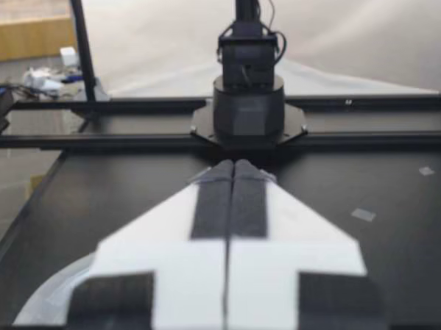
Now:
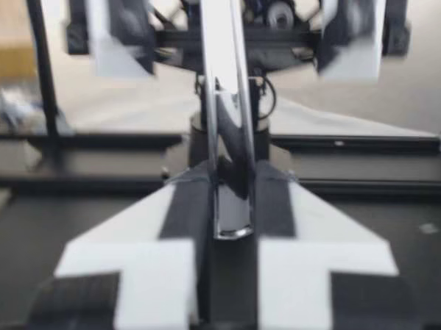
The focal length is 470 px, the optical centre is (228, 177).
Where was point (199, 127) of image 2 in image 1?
[221, 89]
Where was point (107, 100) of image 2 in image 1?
[137, 70]
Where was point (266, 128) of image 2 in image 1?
[281, 89]
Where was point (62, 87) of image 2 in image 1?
[97, 59]
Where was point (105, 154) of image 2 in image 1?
[139, 118]
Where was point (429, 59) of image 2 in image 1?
[432, 21]
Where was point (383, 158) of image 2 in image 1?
[390, 114]
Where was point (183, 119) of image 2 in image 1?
[207, 84]
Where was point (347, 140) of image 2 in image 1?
[356, 99]
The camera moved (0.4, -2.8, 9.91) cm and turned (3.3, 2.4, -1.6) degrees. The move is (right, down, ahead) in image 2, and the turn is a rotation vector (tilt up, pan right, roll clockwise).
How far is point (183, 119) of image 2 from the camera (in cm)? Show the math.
In image 1: (207, 84)
Lens distortion: small
Corrected for the turn = (207, 84) rotated by (-3.3, -2.4, 1.6) degrees = (190, 111)
Shift in y = 111 - 119 = -8 px, too small to triangulate
Depth: about 96.5 cm
